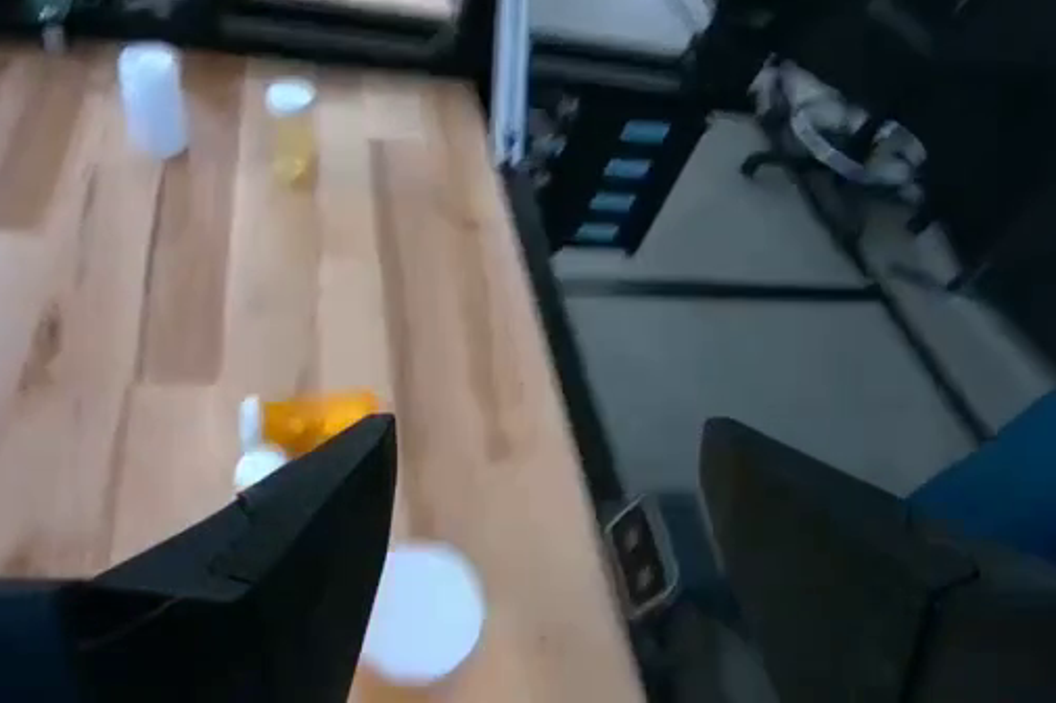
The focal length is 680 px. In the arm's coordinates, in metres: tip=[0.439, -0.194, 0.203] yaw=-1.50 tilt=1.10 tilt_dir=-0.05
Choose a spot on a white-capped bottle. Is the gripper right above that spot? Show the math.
White-capped bottle: at (423, 609)
Going straight down, the gripper lands: below the image
Gap right in the image ≈ -0.003 m
Gap up in the image ≈ 0.026 m
Image right, in the arm's axes = (cos(yaw), sin(yaw)) = (cos(-1.50), sin(-1.50)) = (0.071, -0.997)
Image up, in the arm's axes = (-sin(yaw), cos(yaw)) = (0.997, 0.071)
Move = gap right × image right + gap up × image up = -0.003 × (0.071, -0.997) + 0.026 × (0.997, 0.071) = (0.026, 0.005) m
New position = tip + move = (0.439, -0.194) + (0.026, 0.005) = (0.465, -0.189) m
Distance to move = √(0.026² + 0.005²) = 0.026 m
Lined up (within 0.02 m)? 0.026 ≥ 0.02, so no
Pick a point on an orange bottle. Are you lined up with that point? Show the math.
Orange bottle: at (323, 415)
Going straight down, the gripper lands: below the image
Gap right in the image ≈ -0.053 m
Gap up in the image ≈ 0.131 m
Image right, in the arm's axes = (cos(yaw), sin(yaw)) = (cos(-1.50), sin(-1.50)) = (0.071, -0.997)
Image up, in the arm's axes = (-sin(yaw), cos(yaw)) = (0.997, 0.071)
Move = gap right × image right + gap up × image up = -0.053 × (0.071, -0.997) + 0.131 × (0.997, 0.071) = (0.127, 0.062) m
New position = tip + move = (0.439, -0.194) + (0.127, 0.062) = (0.566, -0.132) m
Distance to move = √(0.127² + 0.062²) = 0.141 m
Lined up (within 0.02 m)? 0.141 ≥ 0.02, so no
